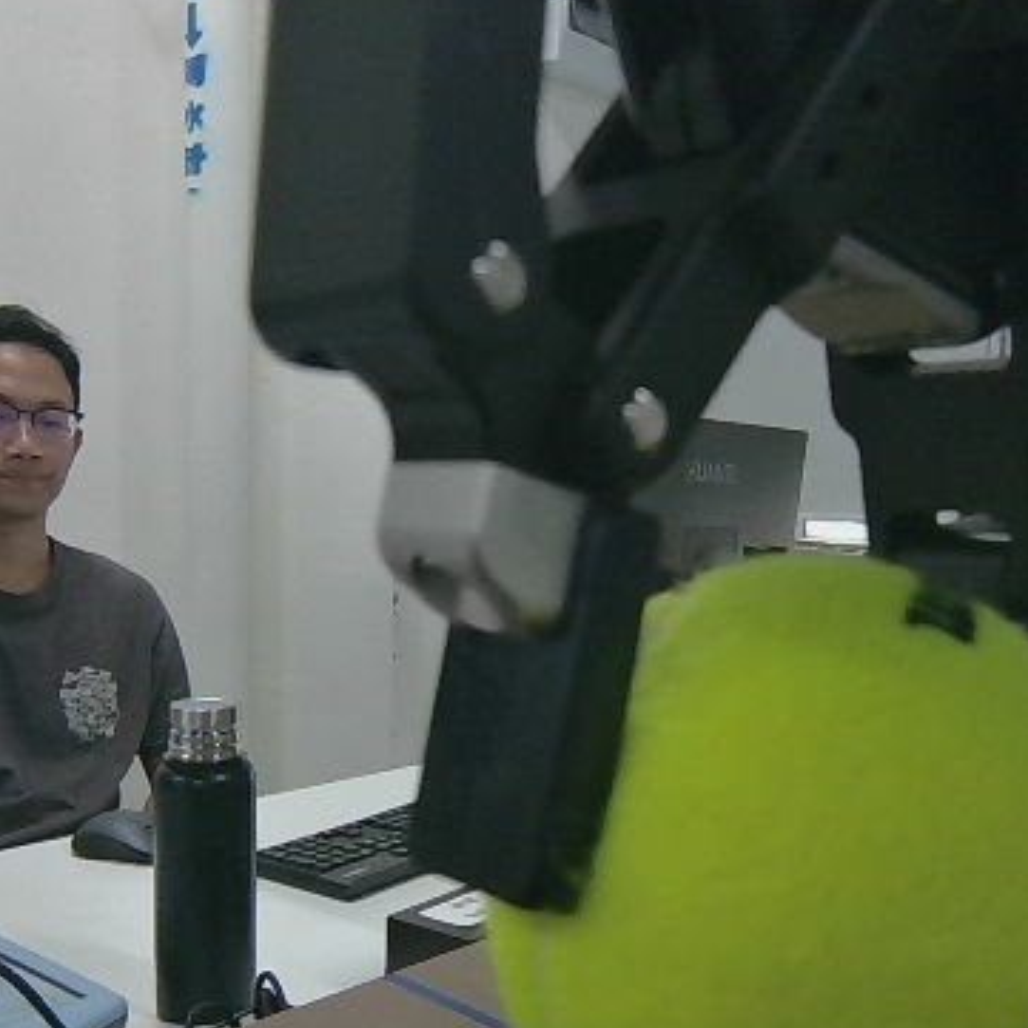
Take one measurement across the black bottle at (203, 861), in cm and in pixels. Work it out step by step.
Actual size ≈ 6.6 cm
Opposite edges: (155, 861), (252, 861)
Apparent size = 252 − 155 = 97 px
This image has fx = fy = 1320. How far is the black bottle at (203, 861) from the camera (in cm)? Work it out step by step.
Depth = focal length × actual size / apparent size = 1320 × 6.6 / 97 = 89.8 cm
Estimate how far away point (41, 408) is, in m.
1.593
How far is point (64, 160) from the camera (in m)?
2.481
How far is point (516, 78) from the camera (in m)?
0.102
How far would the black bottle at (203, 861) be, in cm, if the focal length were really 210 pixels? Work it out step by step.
Depth = focal length × actual size / apparent size = 210 × 6.6 / 97 = 14.3 cm
